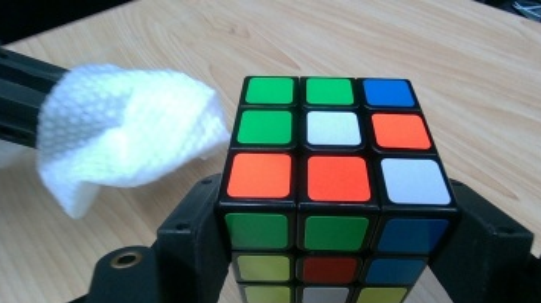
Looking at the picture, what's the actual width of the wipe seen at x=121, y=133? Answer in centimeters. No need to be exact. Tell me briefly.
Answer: About 7cm, judging by the image.
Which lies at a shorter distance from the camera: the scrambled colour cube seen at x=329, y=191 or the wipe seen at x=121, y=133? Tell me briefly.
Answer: The scrambled colour cube is closest.
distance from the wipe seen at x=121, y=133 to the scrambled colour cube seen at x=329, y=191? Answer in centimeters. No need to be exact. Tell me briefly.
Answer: I'd say 9cm.
